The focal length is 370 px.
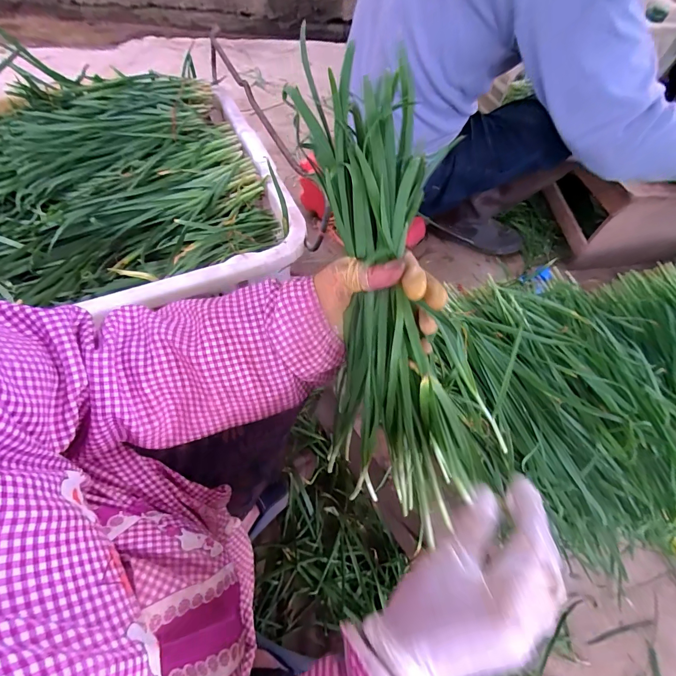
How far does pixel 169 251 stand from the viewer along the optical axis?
1.682 ft

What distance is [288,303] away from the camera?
12.20 inches

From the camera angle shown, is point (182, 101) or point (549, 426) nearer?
point (549, 426)

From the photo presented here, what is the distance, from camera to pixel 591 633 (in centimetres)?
61.3

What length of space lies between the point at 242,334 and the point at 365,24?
2.465ft

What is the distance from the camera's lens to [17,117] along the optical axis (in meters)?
0.543

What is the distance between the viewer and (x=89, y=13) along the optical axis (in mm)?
1411

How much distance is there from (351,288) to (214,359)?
0.132m

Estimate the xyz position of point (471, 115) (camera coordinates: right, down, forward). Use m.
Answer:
(0.264, -0.441, 0.726)

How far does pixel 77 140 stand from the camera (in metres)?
0.551

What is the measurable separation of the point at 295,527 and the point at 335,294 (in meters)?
0.497

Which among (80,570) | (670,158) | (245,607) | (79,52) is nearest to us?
(80,570)

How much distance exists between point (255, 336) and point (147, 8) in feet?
6.111

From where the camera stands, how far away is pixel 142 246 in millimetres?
512

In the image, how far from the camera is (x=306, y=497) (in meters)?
0.658

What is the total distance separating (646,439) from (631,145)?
41.6 cm

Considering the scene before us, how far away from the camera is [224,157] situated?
0.586 meters

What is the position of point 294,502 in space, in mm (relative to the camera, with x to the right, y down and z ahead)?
(-78, 295, 658)

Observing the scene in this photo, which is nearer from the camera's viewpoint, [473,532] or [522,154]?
[473,532]

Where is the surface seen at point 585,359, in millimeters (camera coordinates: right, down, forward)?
(357, 32, 528)

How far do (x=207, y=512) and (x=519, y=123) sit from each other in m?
0.836

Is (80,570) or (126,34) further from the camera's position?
(126,34)

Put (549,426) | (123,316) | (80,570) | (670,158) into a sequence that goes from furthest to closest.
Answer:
(670,158) > (549,426) > (123,316) > (80,570)
